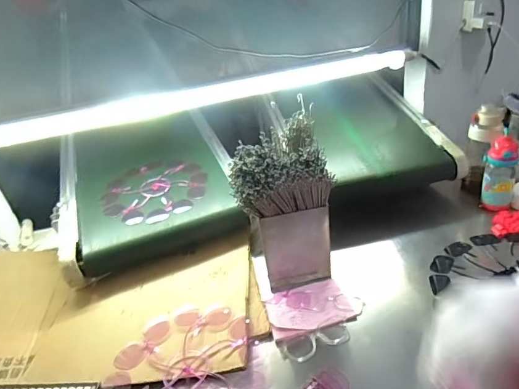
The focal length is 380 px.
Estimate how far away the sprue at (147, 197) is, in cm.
105.7
